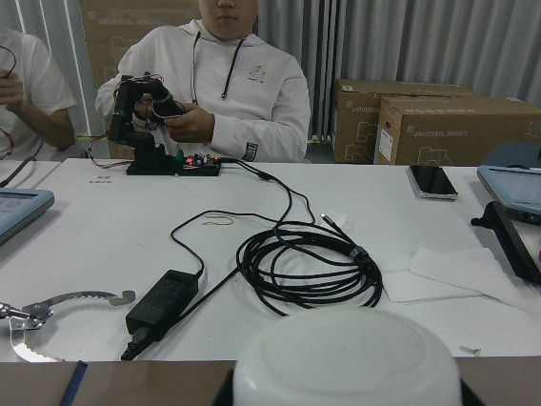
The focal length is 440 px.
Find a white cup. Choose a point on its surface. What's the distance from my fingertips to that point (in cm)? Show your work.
Where the fingertips would meet: at (339, 388), depth ≈ 16.0 cm
White cup: at (335, 383), depth ≈ 10.3 cm
Ahead = object depth − fingertip depth = 10.3 − 16.0 = -5.7 cm
Right of the fingertips ≈ -0.5 cm
Down from the fingertips ≈ -2.2 cm
Distance = √(ahead² + right² + down²) = √((-5.7)² + (-0.5)² + (-2.2)²) = 6.1 cm
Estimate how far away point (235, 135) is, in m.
1.175
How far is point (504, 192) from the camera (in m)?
0.889
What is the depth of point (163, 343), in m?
0.541
